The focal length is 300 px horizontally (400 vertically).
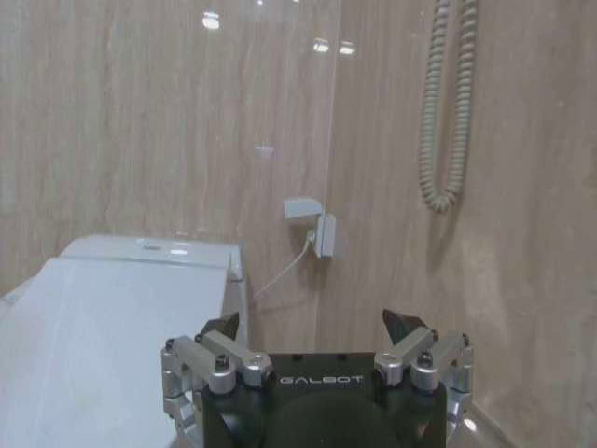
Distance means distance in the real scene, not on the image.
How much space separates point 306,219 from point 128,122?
0.58 m

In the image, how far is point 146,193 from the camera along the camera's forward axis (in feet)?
2.94

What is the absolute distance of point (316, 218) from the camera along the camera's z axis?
895 millimetres

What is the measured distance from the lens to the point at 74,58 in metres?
0.85

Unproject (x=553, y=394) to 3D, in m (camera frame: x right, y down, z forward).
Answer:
(0.211, 0.102, 0.251)

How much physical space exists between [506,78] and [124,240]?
2.556 feet

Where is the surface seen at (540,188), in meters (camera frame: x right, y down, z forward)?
(0.222, -0.031, 0.278)

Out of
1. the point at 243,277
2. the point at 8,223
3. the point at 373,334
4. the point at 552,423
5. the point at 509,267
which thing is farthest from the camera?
the point at 8,223

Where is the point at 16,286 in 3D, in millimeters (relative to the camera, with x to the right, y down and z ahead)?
(-801, 112, 835)

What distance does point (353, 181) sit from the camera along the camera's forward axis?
722 mm

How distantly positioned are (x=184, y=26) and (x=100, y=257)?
23.04 inches

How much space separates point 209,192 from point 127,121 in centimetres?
28.3

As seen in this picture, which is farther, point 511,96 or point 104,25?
point 104,25

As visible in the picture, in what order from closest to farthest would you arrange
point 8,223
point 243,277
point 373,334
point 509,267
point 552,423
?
point 552,423 < point 509,267 < point 373,334 < point 243,277 < point 8,223

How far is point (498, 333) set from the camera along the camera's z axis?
315 mm

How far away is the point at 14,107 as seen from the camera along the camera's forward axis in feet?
2.72

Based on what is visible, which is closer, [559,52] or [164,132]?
[559,52]

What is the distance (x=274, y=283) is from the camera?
3.137 feet

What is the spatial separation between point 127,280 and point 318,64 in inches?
28.51

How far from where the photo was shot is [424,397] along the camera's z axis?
4.53 inches

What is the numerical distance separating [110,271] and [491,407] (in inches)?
25.04

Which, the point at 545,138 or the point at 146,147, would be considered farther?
the point at 146,147

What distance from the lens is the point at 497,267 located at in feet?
1.06
